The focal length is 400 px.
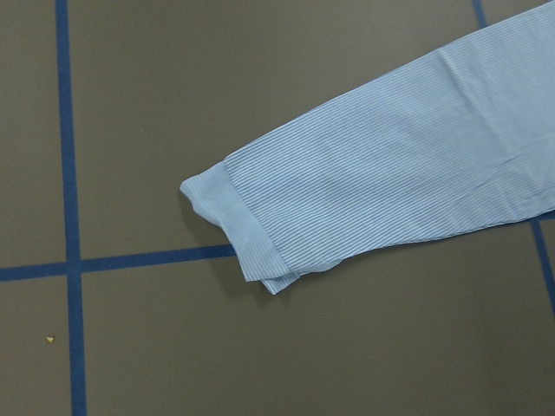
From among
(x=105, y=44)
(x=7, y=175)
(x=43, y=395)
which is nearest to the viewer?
(x=43, y=395)

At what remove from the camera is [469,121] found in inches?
14.72

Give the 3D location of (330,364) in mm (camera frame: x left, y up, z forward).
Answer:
(-41, -120, 314)

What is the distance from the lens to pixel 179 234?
0.314m

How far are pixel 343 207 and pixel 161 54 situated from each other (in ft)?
0.655

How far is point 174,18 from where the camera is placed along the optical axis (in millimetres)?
347

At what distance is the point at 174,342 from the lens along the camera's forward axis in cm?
29.9

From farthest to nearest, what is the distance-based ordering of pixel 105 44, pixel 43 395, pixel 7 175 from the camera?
pixel 105 44 → pixel 7 175 → pixel 43 395

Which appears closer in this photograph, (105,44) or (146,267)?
(146,267)

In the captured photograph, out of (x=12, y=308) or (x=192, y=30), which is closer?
(x=12, y=308)

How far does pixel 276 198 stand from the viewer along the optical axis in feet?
1.067

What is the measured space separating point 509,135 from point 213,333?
1.053 feet

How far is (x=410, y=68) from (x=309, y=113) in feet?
0.366

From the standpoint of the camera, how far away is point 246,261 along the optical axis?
1.005ft

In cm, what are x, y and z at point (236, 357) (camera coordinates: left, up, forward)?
(3.1, -11.1, 30.4)

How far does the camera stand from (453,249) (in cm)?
35.0

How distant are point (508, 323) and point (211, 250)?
260 mm

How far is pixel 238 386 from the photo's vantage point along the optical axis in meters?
0.300

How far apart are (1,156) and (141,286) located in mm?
145

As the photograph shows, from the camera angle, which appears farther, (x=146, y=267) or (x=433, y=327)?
(x=433, y=327)

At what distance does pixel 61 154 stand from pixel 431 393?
1.138 feet

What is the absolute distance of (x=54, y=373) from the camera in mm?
282

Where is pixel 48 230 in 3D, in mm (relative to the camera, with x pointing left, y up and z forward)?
(170, -15, 299)
